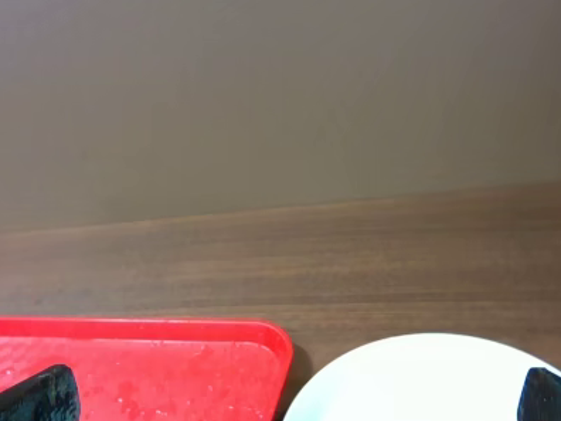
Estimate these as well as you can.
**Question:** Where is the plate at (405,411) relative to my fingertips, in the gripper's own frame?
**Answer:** Right by 7.0 cm, down by 17.0 cm, forward by 15.1 cm

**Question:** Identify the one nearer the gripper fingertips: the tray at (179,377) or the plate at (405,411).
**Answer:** The plate

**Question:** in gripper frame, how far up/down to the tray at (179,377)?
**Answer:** Down by 19.9 cm

